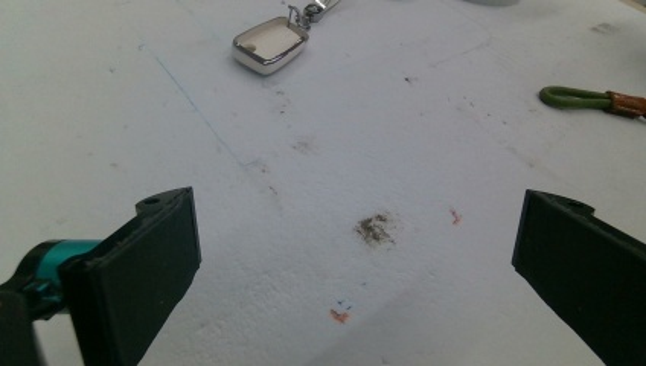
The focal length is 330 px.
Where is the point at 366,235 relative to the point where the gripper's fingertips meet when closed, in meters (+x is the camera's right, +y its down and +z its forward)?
(0.015, 0.023, 0.078)

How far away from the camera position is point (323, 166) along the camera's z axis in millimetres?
216

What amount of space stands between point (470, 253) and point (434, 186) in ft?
0.161

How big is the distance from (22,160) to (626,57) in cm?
59.2

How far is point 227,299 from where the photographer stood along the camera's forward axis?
0.158 metres

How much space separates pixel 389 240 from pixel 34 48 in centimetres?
28.6

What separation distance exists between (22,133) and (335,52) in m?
0.234

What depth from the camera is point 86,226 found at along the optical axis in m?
0.169

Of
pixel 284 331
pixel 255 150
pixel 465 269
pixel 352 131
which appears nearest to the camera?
pixel 284 331

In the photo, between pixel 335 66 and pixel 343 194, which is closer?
pixel 343 194

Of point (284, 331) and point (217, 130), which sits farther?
point (217, 130)

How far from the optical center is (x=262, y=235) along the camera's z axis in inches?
7.12

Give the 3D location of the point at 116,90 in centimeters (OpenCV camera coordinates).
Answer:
(-14.4, -6.4, 22.8)

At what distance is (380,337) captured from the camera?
159 mm

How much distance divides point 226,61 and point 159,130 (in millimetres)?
87

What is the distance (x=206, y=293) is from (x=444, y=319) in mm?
120

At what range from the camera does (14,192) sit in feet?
0.568

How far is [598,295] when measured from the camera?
2.81 inches

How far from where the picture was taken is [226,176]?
201 millimetres

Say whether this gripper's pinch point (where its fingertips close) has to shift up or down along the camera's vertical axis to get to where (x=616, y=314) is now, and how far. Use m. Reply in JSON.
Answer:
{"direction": "down", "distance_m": 0.020}

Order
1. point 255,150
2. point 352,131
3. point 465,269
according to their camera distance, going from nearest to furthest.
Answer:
1. point 465,269
2. point 255,150
3. point 352,131

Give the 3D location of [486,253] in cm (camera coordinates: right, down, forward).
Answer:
(9.7, 4.2, 19.6)

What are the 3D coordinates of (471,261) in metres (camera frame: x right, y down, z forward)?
(0.086, 0.046, 0.192)

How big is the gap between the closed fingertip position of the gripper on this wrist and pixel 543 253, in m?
0.056

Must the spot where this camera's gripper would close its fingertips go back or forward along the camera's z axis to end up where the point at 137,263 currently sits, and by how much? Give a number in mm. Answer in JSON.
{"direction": "back", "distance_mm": 49}

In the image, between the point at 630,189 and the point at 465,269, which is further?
the point at 630,189

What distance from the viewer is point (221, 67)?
260 mm
